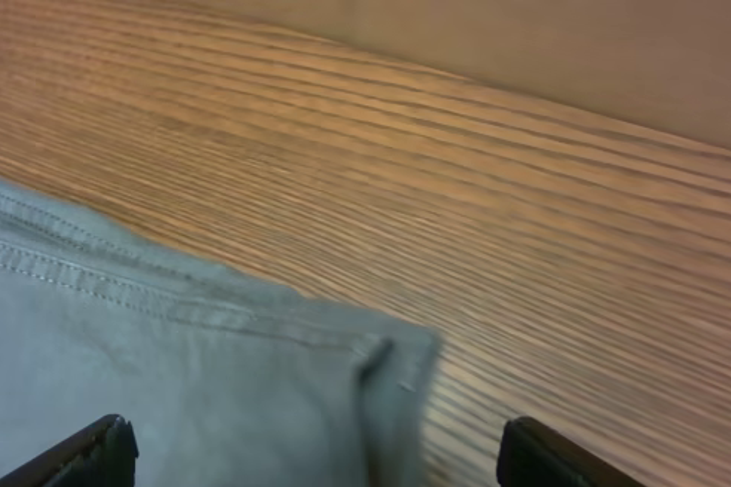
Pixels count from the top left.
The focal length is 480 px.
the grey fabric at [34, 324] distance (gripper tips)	14 cm
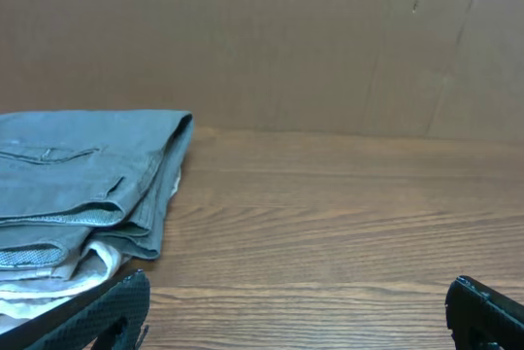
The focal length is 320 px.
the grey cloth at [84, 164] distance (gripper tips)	29 cm
